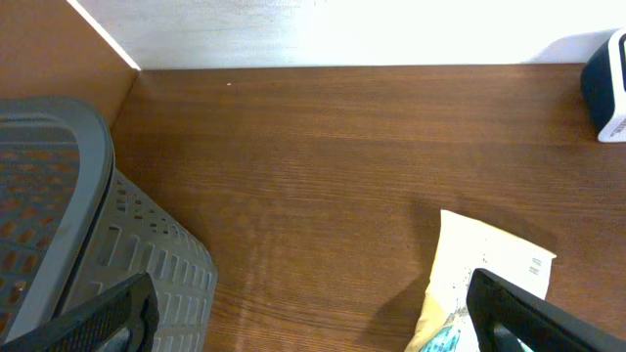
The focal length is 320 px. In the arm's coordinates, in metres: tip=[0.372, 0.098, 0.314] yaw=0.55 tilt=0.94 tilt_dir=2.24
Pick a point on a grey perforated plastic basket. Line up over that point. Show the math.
Grey perforated plastic basket: pixel (59, 197)
Going straight down, the gripper lands at: (358, 326)
Error right in the picture ≈ -0.316 m
Error up in the picture ≈ 0.125 m
Picture right, in the arm's axes = (cos(yaw), sin(yaw)) = (cos(0.55), sin(0.55)) = (0.853, 0.523)
Picture up, in the arm's axes = (-sin(yaw), cos(yaw)) = (-0.523, 0.853)
Move = error right · picture right + error up · picture up = -0.316 · (0.853, 0.523) + 0.125 · (-0.523, 0.853) = (-0.335, -0.059) m
Goal = tip + move = (0.372, 0.098) + (-0.335, -0.059) = (0.037, 0.039) m
Length of the move = √((-0.335)² + (-0.059)²) = 0.340 m
Lined up to begin with (within 0.02 m)? 0.340 ≥ 0.02, so no
